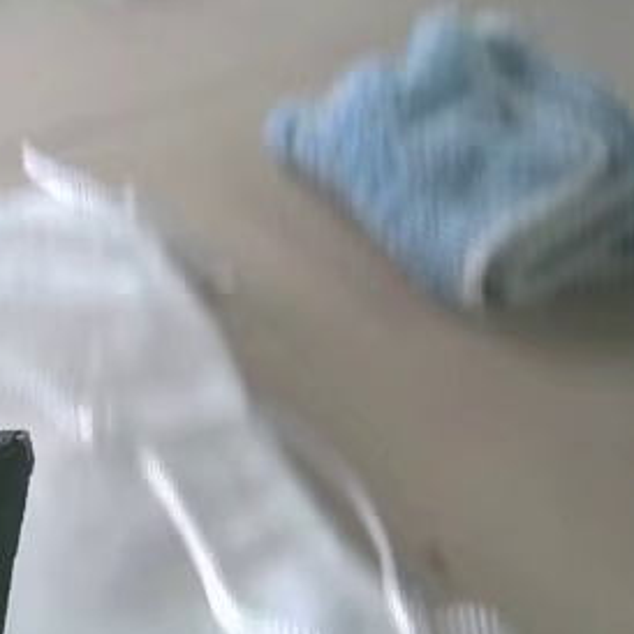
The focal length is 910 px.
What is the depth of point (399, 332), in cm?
27.6
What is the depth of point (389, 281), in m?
0.30
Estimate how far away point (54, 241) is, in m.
0.28
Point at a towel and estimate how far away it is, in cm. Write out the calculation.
Position in the image: (498, 172)
Opposite edges: (373, 61), (612, 276)
Size in pixels = sqrt((612 - 373)^2 + (276 - 61)^2) = 321 px
Real size ≈ 11.4 cm
Depth = focal length * real size / size in pixels = 910 * 11.4 / 321 = 32.3 cm
